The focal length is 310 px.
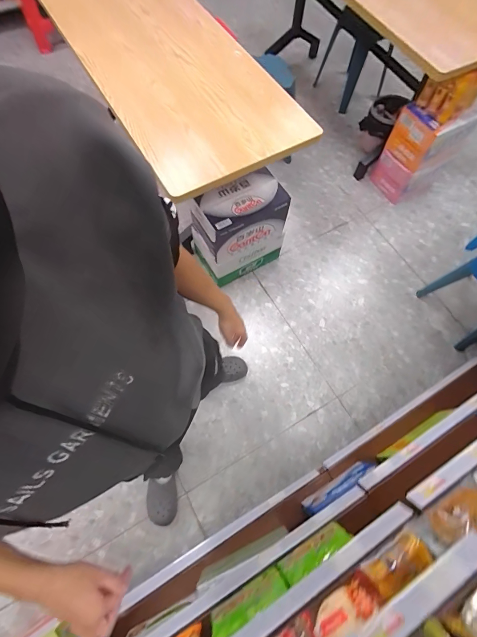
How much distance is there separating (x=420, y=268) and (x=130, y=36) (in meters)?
1.76

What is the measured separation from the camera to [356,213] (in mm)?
1940

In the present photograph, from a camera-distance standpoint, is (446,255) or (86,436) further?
(446,255)

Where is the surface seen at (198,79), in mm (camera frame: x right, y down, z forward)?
(-150, -887, 1153)

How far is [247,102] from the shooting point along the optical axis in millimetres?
1141

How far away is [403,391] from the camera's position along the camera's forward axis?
1545mm

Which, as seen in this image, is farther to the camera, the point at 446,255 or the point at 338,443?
the point at 446,255

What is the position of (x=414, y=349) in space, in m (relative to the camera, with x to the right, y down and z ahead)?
(0.905, 0.157, 1.599)

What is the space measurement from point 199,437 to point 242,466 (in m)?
0.23

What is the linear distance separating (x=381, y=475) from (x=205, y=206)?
1.14 meters

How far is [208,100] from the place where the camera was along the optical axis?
1.13 meters

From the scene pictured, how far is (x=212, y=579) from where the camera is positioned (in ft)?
3.15

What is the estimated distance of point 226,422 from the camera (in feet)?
4.74

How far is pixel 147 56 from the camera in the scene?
116.9 cm

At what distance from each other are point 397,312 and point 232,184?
1112 millimetres

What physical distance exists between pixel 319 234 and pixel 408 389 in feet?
3.19

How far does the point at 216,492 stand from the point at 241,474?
127mm

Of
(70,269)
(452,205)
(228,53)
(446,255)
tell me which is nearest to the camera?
(70,269)

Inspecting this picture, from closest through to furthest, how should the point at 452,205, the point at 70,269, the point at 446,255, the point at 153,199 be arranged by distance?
the point at 70,269 < the point at 153,199 < the point at 446,255 < the point at 452,205

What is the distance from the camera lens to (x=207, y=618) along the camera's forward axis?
794 mm

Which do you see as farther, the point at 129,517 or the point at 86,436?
the point at 129,517

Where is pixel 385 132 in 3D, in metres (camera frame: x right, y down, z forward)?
(0.917, -1.164, 1.939)

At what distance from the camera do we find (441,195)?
7.035 feet
